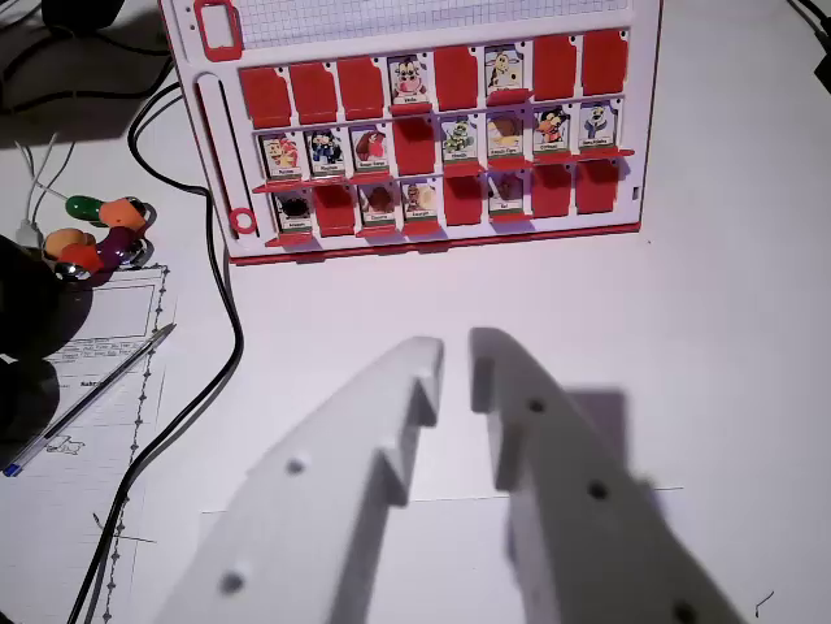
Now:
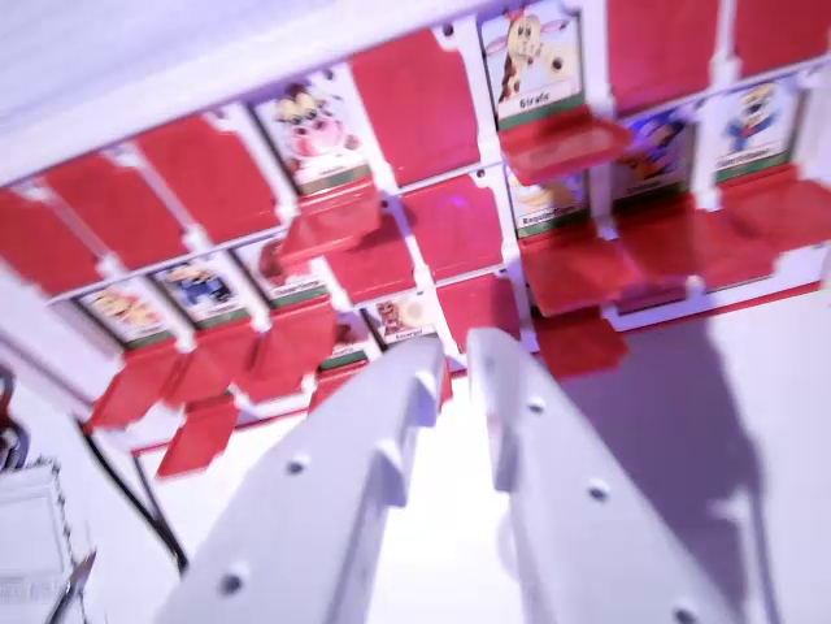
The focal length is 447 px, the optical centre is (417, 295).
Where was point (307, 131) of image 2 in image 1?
[406, 79]
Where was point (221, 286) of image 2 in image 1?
[334, 153]
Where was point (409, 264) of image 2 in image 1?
[433, 158]
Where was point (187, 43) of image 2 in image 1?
[375, 29]
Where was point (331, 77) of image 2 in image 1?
[425, 56]
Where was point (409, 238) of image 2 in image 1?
[437, 143]
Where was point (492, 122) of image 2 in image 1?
[484, 94]
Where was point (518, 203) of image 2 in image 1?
[490, 140]
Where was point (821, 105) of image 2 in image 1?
[622, 118]
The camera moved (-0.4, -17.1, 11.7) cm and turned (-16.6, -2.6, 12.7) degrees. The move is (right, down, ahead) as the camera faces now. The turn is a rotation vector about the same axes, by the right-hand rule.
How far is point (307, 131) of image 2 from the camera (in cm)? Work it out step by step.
Match in image 1: (406, 79)
Lens distortion: small
Corrected for the turn = (406, 79) rotated by (16.6, 2.6, -12.7) degrees = (352, -103)
Disparity in y = -103 - 131 = -234 px
Pixels from centre = -103 - 295 = -398 px
Depth = (focal length * move down - pixels from centre * move ahead) / disparity = (447 * (-17.1) - (-398) * 11.7) / (-234) = (-7643.7 - (-4656.6)) / (-234) = -2987.1 / (-234) = 12.8 cm
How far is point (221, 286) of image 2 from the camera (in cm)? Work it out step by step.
Match in image 1: (334, 153)
Lens distortion: small
Corrected for the turn = (334, 153) rotated by (16.6, 2.6, -12.7) degrees = (296, 19)
Disparity in y = 19 - 286 = -267 px
Pixels from centre = 19 - 295 = -276 px
Depth = (focal length * move down - pixels from centre * move ahead) / disparity = (447 * (-17.1) - (-276) * 11.7) / (-267) = (-7643.7 - (-3229.2)) / (-267) = -4414.5 / (-267) = 16.5 cm
